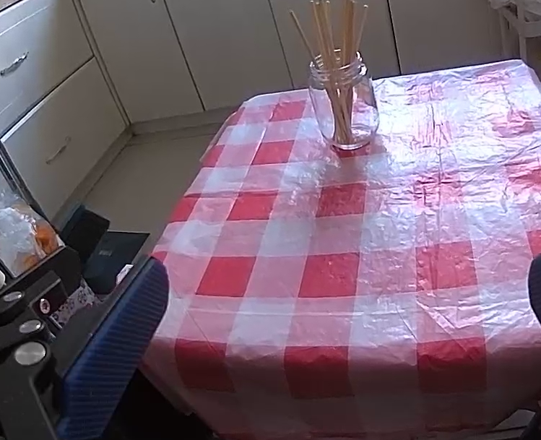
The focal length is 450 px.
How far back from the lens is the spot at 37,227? 90.9 cm
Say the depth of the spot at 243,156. 64.7 cm
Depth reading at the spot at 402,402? 35.3 cm
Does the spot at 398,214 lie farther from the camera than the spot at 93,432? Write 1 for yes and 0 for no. 1
